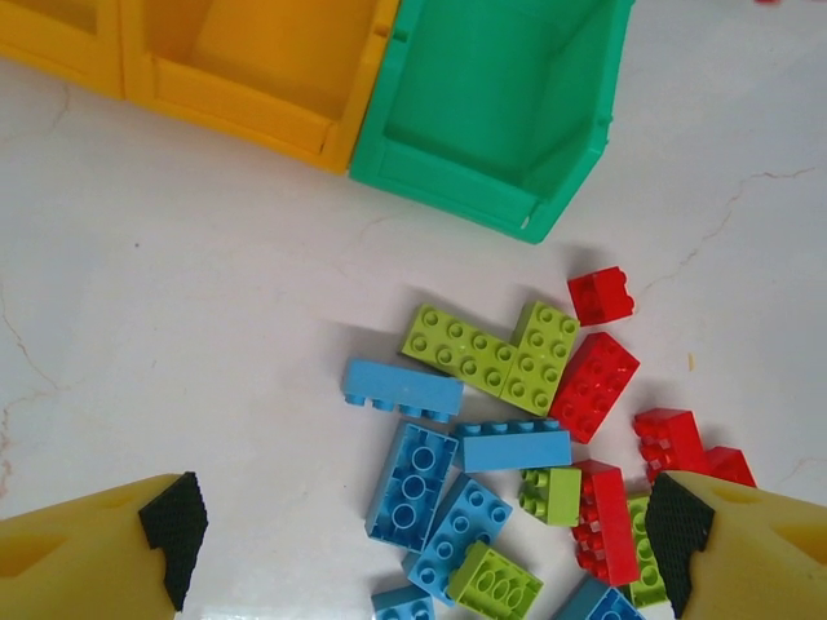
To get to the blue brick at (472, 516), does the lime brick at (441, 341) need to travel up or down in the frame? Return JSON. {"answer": "down"}
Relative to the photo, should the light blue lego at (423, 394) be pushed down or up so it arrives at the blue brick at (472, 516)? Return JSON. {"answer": "down"}
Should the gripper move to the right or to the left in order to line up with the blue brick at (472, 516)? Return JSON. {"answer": "right"}
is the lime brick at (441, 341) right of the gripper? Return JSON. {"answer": true}
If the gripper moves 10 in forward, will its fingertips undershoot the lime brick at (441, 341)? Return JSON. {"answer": false}
